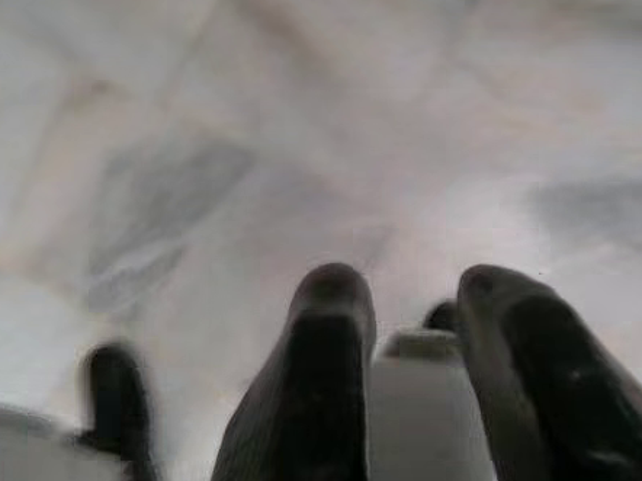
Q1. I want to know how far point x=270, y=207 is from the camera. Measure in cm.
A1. I'd say 67.4 cm.

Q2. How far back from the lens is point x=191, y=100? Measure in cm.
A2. 72.7 cm.

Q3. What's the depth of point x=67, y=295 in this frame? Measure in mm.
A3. About 720 mm from the camera.

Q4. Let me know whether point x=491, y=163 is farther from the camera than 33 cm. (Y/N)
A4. Y

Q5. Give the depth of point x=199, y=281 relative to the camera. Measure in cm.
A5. Point x=199, y=281 sits about 68.3 cm away.

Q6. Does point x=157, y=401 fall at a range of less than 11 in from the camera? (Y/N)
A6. N

